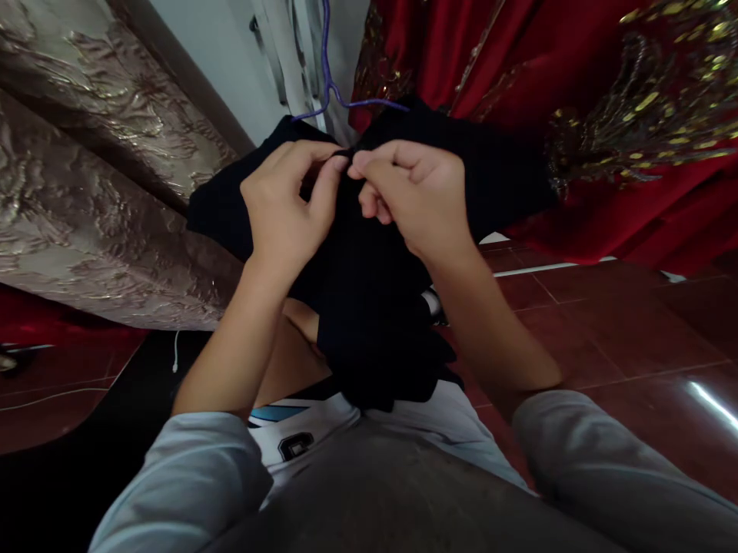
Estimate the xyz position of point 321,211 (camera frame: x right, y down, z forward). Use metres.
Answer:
(-0.038, -0.068, 0.188)

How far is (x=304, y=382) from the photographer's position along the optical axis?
1.377ft

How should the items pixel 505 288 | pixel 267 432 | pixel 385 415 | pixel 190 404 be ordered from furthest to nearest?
pixel 505 288 > pixel 385 415 > pixel 267 432 > pixel 190 404

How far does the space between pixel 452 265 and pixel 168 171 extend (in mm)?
444

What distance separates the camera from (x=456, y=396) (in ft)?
1.498

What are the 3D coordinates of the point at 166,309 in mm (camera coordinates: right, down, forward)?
(-382, 83, 424)

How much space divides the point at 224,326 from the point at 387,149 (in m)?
0.242

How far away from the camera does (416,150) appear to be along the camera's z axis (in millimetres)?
179

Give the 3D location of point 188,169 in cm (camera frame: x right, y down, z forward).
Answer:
(-28.1, -22.1, 35.1)

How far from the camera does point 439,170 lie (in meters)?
0.171

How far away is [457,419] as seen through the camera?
16.84 inches

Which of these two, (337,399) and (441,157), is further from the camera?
(337,399)

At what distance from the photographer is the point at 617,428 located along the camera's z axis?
215mm

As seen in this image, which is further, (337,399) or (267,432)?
(337,399)

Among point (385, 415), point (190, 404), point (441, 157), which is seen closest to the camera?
point (441, 157)

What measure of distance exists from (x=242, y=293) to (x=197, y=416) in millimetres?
155

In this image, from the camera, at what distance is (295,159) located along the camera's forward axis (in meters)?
0.161

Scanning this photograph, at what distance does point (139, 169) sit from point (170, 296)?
27.3cm

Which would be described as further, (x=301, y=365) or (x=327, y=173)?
(x=301, y=365)

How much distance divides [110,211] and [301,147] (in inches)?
12.25

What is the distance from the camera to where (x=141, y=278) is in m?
0.349

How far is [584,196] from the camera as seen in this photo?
289 mm

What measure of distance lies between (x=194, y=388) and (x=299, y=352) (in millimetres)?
213
